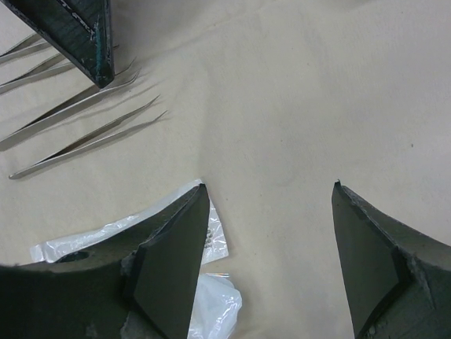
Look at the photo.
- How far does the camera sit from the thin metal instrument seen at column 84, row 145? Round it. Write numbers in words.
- Twenty-five centimetres.
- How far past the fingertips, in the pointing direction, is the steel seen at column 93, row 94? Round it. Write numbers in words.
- Twelve centimetres.
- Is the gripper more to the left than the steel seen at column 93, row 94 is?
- No.
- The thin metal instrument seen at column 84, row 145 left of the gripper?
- Yes.
